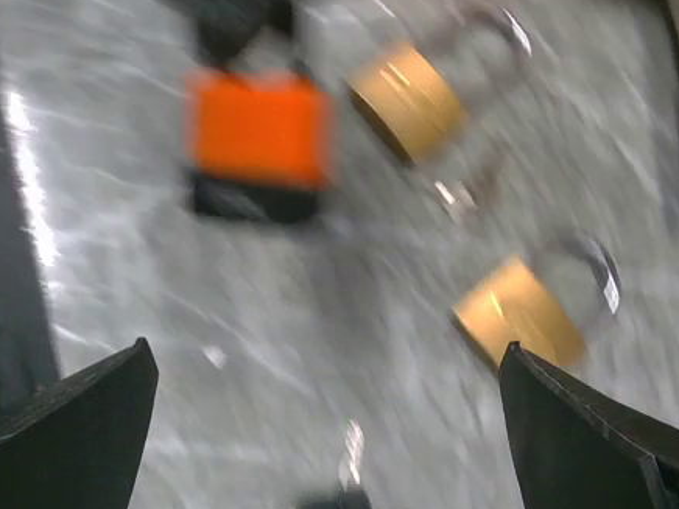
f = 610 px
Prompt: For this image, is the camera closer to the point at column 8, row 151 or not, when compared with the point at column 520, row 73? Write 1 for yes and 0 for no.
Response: 1

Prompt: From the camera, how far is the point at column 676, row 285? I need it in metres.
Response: 0.366 meters

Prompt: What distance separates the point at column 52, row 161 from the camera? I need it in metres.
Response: 0.308 meters

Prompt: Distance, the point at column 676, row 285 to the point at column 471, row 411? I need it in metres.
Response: 0.153 meters

